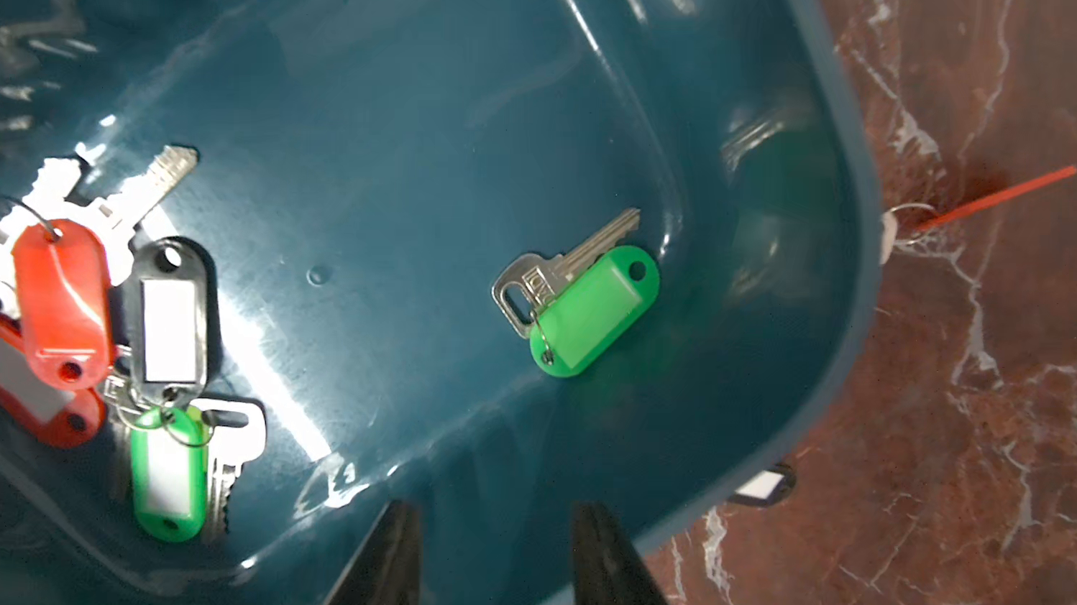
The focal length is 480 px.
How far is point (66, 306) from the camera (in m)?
0.14
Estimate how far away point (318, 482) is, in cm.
16.5
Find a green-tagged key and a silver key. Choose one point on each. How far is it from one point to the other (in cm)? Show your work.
Green-tagged key: at (167, 463), depth ≈ 15.5 cm
Silver key: at (535, 274), depth ≈ 15.6 cm
Offset in the image plane ≈ 13.1 cm
Depth offset = 15.6 - 15.5 = 0.1 cm
Straight-line distance = sqrt(offset in the image plane^2 + depth offset^2) = sqrt(13.1^2 + 0.1^2) = 13.1 cm
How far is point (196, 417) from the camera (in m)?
0.15
